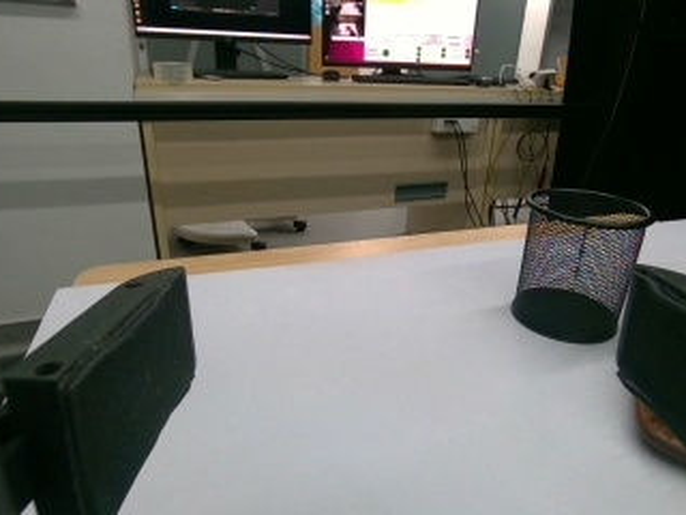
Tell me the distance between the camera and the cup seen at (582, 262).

approx. 0.33 m

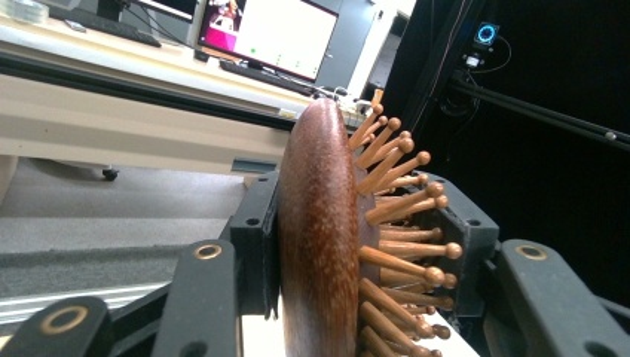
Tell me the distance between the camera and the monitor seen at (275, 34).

approx. 1.53 m

